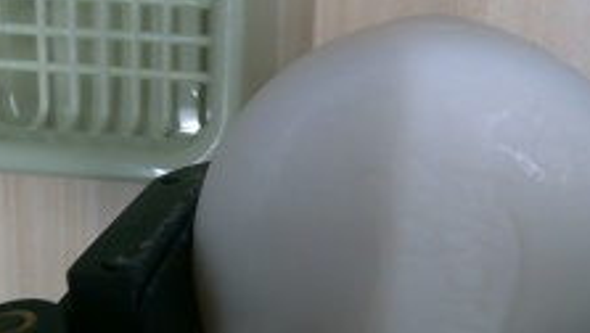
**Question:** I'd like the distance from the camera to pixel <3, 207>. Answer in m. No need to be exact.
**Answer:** 0.19 metres or so.

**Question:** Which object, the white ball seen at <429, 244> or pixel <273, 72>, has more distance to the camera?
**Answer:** Pixel <273, 72> is deeper.

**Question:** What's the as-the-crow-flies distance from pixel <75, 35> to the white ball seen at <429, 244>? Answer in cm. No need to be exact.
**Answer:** Estimated: 13 centimetres.

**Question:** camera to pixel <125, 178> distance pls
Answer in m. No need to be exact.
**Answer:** It's 0.15 metres away.

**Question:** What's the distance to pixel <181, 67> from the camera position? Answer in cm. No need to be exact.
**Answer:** Estimated at 16 centimetres.

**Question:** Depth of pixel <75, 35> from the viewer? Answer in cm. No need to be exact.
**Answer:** It's about 16 centimetres away.

